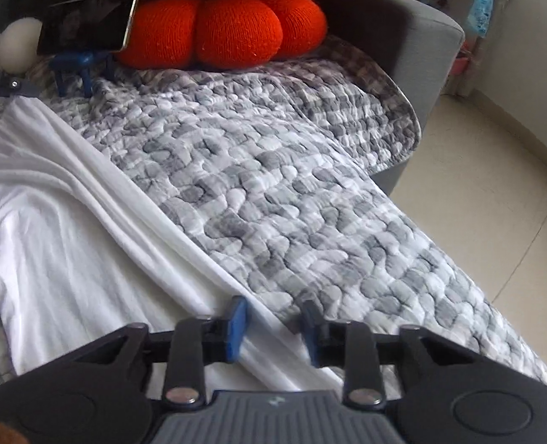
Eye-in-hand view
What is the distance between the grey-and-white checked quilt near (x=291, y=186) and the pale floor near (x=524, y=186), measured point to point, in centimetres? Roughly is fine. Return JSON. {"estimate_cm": 135}
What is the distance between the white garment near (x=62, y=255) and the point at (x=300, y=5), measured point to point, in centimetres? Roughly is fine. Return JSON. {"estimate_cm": 41}
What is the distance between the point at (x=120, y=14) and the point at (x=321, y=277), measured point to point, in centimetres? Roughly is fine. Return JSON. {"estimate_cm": 35}
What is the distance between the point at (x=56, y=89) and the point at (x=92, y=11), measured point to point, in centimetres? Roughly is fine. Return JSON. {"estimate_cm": 13}
